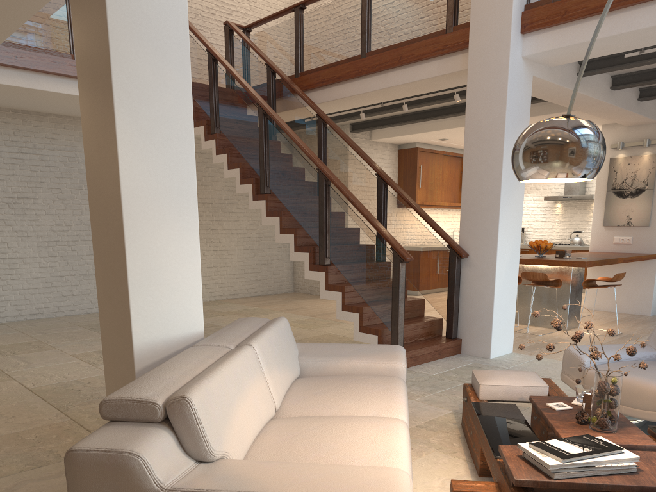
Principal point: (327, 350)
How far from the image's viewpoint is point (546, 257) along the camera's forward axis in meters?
7.23

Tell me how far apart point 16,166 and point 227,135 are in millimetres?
3157

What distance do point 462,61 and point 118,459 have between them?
215 inches

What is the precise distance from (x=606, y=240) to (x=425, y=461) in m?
7.00

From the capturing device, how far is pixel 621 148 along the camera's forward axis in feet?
27.0

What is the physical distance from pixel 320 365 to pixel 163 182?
1438 mm

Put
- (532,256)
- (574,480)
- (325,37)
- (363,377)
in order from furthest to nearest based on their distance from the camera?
(532,256)
(325,37)
(363,377)
(574,480)

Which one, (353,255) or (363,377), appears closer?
(363,377)

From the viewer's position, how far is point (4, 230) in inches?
302

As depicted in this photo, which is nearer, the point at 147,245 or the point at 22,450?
the point at 147,245

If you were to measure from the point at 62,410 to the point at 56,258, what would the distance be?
488 centimetres

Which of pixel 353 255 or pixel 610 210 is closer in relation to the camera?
pixel 353 255

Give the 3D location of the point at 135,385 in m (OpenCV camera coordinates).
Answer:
(-0.73, 0.14, 2.12)

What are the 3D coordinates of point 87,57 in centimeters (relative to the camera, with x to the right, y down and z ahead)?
(-126, -153, 292)

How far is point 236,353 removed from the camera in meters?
2.59

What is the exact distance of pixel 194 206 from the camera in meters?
3.17

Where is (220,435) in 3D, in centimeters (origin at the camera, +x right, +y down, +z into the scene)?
(-40, 32, 209)

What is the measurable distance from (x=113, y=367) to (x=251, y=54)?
6.00 meters

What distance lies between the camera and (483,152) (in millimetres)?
5401

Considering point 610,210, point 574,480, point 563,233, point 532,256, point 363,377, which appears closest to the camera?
point 574,480

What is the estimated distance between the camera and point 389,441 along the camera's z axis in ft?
7.80

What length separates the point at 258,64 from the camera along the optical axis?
24.8 ft

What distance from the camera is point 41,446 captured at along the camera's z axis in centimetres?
345
